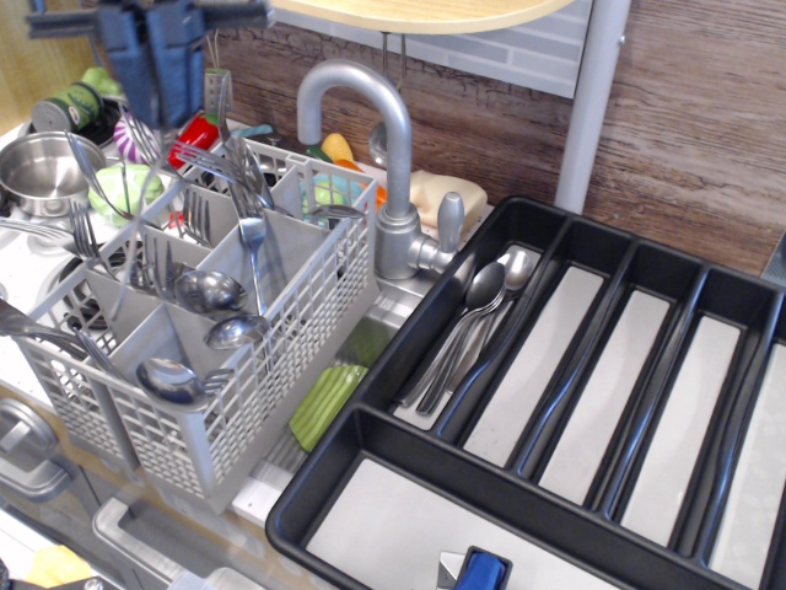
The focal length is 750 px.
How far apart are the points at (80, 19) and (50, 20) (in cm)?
1.2
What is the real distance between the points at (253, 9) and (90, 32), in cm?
6.8
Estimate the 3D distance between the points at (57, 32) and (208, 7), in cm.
6.4
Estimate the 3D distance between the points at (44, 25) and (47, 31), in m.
0.002
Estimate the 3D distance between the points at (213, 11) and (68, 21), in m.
0.06
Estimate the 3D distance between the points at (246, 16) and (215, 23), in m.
0.01
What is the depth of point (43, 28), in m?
0.31
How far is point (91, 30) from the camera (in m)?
0.31
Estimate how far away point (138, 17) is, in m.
0.30
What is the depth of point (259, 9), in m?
0.30
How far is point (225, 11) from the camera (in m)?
0.30
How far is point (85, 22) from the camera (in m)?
0.30
